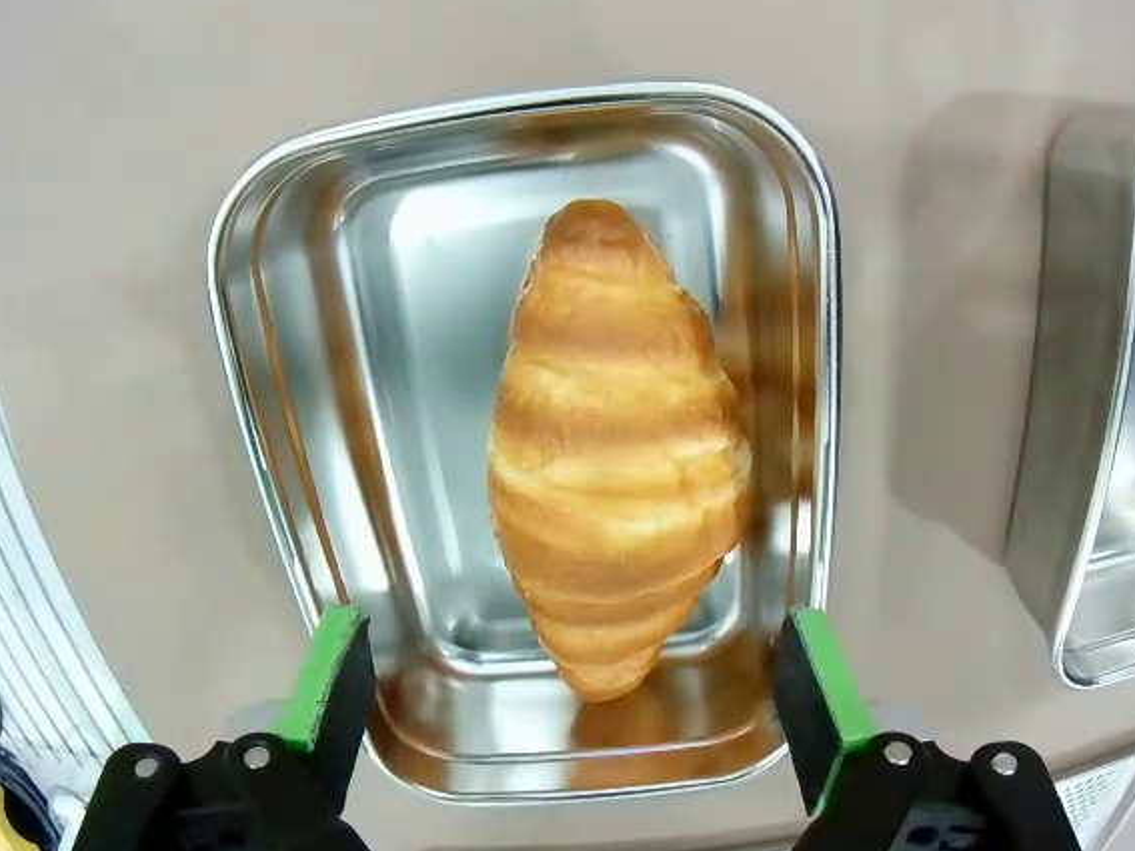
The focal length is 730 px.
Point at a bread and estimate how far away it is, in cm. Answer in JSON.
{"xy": [615, 447], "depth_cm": 16.4}
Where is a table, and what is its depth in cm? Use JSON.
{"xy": [93, 107], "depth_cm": 17.3}
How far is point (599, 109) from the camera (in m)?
0.130
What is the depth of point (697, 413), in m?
0.167
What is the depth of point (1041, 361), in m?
0.192
